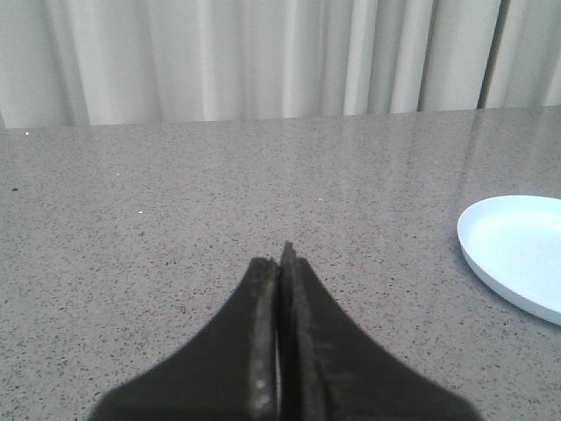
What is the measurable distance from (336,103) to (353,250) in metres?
0.407

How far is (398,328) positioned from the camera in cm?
32.3

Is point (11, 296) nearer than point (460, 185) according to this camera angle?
Yes

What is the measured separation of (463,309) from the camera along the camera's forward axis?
0.342m

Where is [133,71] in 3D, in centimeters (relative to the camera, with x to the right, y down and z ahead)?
(-23.2, -18.8, 68.1)

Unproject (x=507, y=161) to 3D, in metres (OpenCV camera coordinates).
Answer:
(0.304, -0.039, 0.584)

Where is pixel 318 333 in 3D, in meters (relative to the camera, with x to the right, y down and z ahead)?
(0.007, 0.026, 0.080)

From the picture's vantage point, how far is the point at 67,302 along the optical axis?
0.347 metres

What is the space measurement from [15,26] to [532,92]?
860 mm

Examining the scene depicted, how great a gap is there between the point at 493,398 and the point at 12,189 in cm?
52.7

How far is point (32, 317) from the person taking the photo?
0.333m

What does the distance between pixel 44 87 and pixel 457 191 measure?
62.2 cm

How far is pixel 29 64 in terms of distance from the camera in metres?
0.653

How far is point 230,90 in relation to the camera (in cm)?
71.5

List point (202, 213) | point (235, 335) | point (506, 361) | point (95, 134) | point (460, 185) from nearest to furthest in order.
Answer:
point (235, 335) → point (506, 361) → point (202, 213) → point (460, 185) → point (95, 134)

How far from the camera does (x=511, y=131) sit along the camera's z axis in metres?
0.682

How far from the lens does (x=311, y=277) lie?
10.7 centimetres

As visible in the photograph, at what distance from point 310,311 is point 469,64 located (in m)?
0.766

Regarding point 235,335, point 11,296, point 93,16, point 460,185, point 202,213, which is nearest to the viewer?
point 235,335

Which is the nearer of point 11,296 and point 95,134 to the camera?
point 11,296

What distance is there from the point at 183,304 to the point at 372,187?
0.894ft

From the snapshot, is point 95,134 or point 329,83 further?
point 329,83

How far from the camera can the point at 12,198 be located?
1.611 feet
